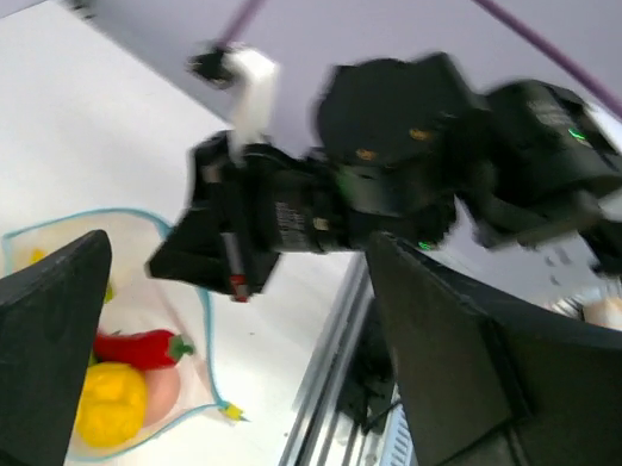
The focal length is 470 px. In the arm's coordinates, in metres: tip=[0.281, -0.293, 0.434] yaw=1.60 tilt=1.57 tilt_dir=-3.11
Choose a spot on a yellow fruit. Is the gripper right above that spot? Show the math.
Yellow fruit: at (114, 395)
Where the gripper would land: (92, 432)
Offset right in the picture: about 0.010 m
Offset up in the picture: about 0.024 m
Picture right, in the arm's axes = (cos(yaw), sin(yaw)) = (cos(1.60), sin(1.60)) = (-0.029, 1.000)
Picture up, in the arm's axes = (-sin(yaw), cos(yaw)) = (-1.000, -0.029)
Move = offset right * picture right + offset up * picture up = 0.010 * (-0.029, 1.000) + 0.024 * (-1.000, -0.029) = (-0.024, 0.009) m
Target = tip + move = (0.281, -0.293) + (-0.024, 0.009) = (0.257, -0.284) m
Distance to move = sqrt((-0.024)^2 + 0.009^2) = 0.026 m
Lined up (within 0.02 m)? 0.026 >= 0.02, so no
